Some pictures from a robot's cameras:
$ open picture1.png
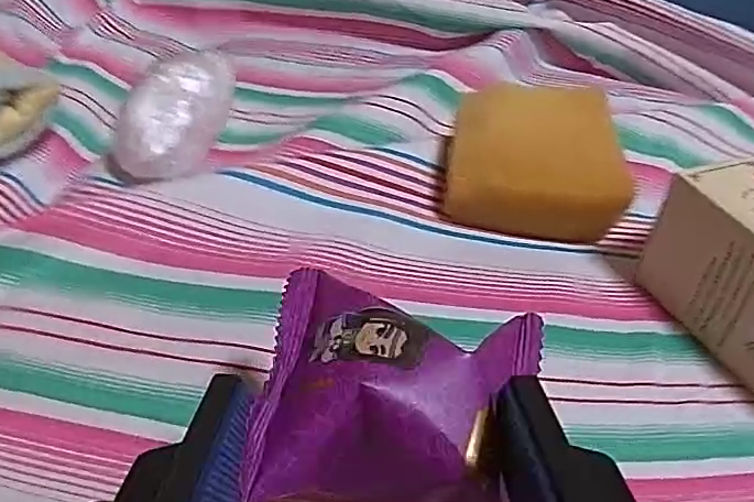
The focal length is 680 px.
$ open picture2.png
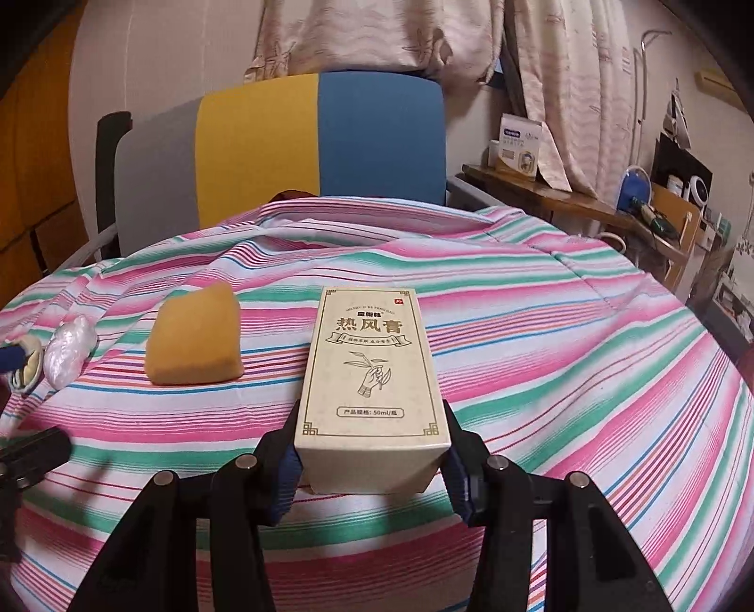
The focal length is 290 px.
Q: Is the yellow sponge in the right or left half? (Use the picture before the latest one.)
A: right
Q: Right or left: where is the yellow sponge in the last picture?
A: left
